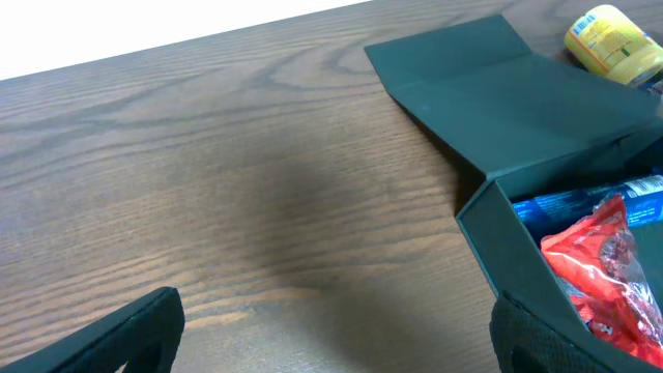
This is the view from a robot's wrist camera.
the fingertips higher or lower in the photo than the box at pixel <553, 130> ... lower
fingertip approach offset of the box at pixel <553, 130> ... 21 cm
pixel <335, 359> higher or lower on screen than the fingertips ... lower
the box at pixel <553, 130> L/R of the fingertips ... right
